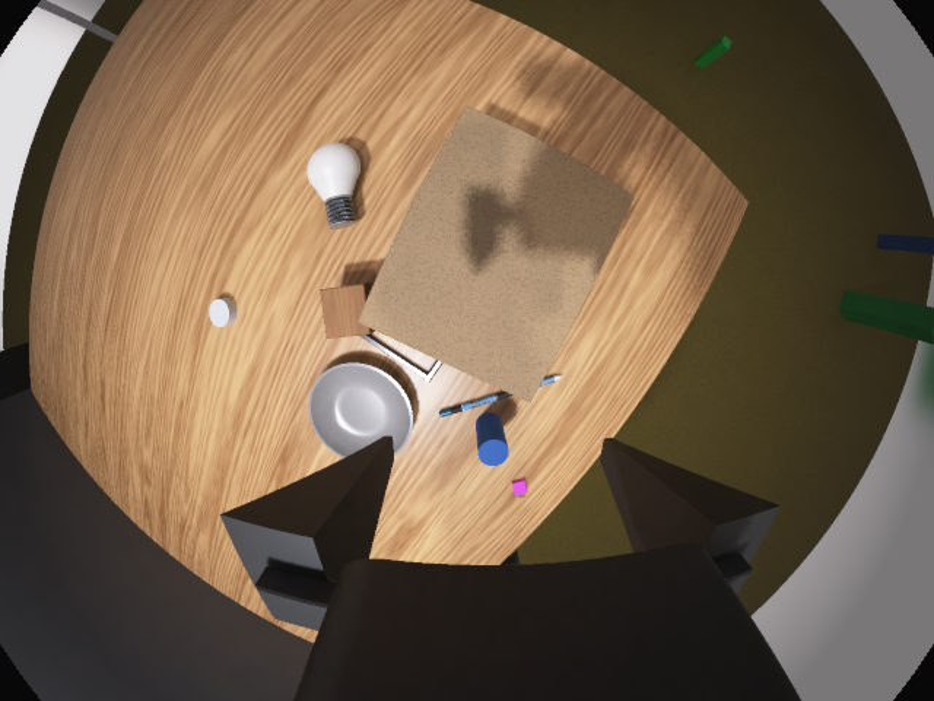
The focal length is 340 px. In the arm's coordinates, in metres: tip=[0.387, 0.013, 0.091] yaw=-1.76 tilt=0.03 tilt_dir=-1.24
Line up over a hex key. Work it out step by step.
Hex key: at (403, 359)
Where the gripper would land: (480, 354)
Offset right in the image ≈ -0.069 m
Offset up in the image ≈ -0.029 m
Image right, in the arm's axes = (cos(yaw), sin(yaw)) = (cos(-1.76), sin(-1.76)) = (-0.188, -0.982)
Image up, in the arm's axes = (-sin(yaw), cos(yaw)) = (0.982, -0.188)
Move = offset right × image right + offset up × image up = -0.069 × (-0.188, -0.982) + (-0.029) × (0.982, -0.188) = (-0.016, 0.073) m
Goal = tip + move = (0.387, 0.013) + (-0.016, 0.073) = (0.371, 0.086) m
Length of the move = √((-0.016)² + 0.073²) = 0.075 m
Lined up already (within 0.02 m)? 0.075 ≥ 0.02, so no
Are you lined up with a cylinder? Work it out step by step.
Cylinder: at (491, 440)
Where the gripper would land: (480, 354)
Offset right in the image ≈ 0.013 m
Offset up in the image ≈ -0.086 m
Image right, in the arm's axes = (cos(yaw), sin(yaw)) = (cos(-1.76), sin(-1.76)) = (-0.188, -0.982)
Image up, in the arm's axes = (-sin(yaw), cos(yaw)) = (0.982, -0.188)
Move = offset right × image right + offset up × image up = 0.013 × (-0.188, -0.982) + (-0.086) × (0.982, -0.188) = (-0.087, 0.003) m
Goal = tip + move = (0.387, 0.013) + (-0.087, 0.003) = (0.300, 0.016) m
Length of the move = √((-0.087)² + 0.003²) = 0.087 m
Lined up (within 0.02 m)? 0.087 ≥ 0.02, so no
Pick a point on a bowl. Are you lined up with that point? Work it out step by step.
Bowl: at (358, 409)
Where the gripper would land: (480, 354)
Offset right in the image ≈ -0.119 m
Offset up in the image ≈ -0.084 m
Image right, in the arm's axes = (cos(yaw), sin(yaw)) = (cos(-1.76), sin(-1.76)) = (-0.188, -0.982)
Image up, in the arm's axes = (-sin(yaw), cos(yaw)) = (0.982, -0.188)
Move = offset right × image right + offset up × image up = -0.119 × (-0.188, -0.982) + (-0.084) × (0.982, -0.188) = (-0.060, 0.133) m
Goal = tip + move = (0.387, 0.013) + (-0.060, 0.133) = (0.327, 0.146) m
Length of the move = √((-0.060)² + 0.133²) = 0.146 m
Lined up (within 0.02 m)? 0.146 ≥ 0.02, so no
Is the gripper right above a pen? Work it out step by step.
Pen: at (489, 399)
Where the gripper would land: (480, 354)
Offset right in the image ≈ 0.015 m
Offset up in the image ≈ -0.068 m
Image right, in the arm's axes = (cos(yaw), sin(yaw)) = (cos(-1.76), sin(-1.76)) = (-0.188, -0.982)
Image up, in the arm's axes = (-sin(yaw), cos(yaw)) = (0.982, -0.188)
Move = offset right × image right + offset up × image up = 0.015 × (-0.188, -0.982) + (-0.068) × (0.982, -0.188) = (-0.070, -0.002) m
Goal = tip + move = (0.387, 0.013) + (-0.070, -0.002) = (0.317, 0.011) m
Length of the move = √((-0.070)² + (-0.002)²) = 0.070 m
Lined up (within 0.02 m)? 0.070 ≥ 0.02, so no
